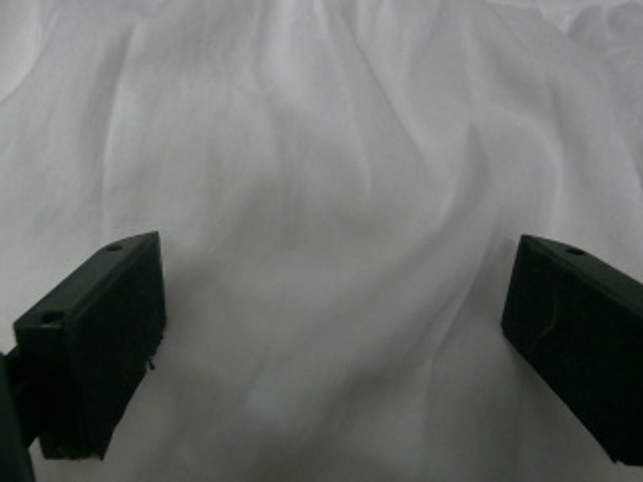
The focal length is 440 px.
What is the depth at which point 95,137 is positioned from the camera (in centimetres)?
14.0

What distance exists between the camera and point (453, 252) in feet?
0.436

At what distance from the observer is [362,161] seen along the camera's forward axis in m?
0.142

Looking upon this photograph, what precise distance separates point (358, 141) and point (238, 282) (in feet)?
0.198

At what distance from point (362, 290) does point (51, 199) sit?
0.331 ft

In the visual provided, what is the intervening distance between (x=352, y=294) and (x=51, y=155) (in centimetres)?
10.7

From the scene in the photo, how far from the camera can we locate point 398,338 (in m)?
0.122

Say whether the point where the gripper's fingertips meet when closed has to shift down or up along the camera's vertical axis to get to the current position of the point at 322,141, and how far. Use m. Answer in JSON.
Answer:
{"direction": "up", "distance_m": 0.039}

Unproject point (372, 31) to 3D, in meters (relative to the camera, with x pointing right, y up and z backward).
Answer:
(0.019, 0.081, -0.169)

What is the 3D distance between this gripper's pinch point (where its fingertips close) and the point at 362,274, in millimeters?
21

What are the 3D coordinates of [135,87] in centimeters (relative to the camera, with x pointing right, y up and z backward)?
(-6.5, 5.4, -14.9)

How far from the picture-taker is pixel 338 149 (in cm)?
14.3

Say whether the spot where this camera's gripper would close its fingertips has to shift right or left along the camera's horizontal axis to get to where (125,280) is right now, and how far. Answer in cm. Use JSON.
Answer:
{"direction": "left", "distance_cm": 3.7}

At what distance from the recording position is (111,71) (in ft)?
0.492

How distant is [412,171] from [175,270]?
0.080 m

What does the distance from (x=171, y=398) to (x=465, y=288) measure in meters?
0.083

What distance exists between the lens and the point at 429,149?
0.485ft

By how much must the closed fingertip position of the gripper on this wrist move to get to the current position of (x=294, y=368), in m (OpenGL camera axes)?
(-0.008, -0.028, -0.006)

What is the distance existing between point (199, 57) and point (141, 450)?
131mm

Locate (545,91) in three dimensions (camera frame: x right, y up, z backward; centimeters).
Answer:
(7.7, 5.2, -15.6)

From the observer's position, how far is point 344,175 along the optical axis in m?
0.140

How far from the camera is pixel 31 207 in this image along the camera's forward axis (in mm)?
131
